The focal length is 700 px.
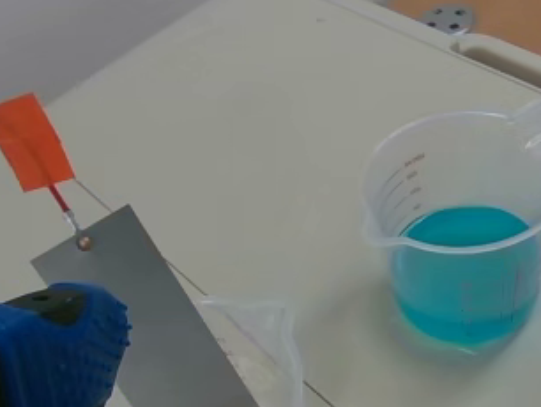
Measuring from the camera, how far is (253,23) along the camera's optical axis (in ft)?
1.970

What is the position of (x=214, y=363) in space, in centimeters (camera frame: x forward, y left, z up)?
(28.8, 2.3, -6.7)

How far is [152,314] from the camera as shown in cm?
28.2

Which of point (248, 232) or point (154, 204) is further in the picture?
point (154, 204)

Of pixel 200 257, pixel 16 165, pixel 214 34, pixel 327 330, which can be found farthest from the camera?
pixel 214 34

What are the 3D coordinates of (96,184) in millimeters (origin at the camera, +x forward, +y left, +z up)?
(501, 120, 11)

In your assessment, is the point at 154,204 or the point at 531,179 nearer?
the point at 531,179

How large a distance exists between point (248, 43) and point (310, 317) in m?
0.283

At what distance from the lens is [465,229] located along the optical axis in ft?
1.216

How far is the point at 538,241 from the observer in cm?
28.5

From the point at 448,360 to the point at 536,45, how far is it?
2.090ft

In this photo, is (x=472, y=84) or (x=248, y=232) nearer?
(x=248, y=232)

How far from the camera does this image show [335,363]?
1.147 feet

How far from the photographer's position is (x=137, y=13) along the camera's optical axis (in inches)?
30.33

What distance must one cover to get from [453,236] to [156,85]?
0.293 metres

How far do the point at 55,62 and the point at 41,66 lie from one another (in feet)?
0.048

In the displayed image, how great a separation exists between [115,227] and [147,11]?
0.544 meters

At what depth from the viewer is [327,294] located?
38.4 cm

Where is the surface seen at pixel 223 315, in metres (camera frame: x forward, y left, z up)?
(0.288, 0.019, -0.047)

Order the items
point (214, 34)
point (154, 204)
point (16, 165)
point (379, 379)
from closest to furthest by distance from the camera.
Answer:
point (16, 165), point (379, 379), point (154, 204), point (214, 34)

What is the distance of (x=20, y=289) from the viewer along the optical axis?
1.465 ft

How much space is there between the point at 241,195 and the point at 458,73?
177mm

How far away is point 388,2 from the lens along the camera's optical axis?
1.001 meters
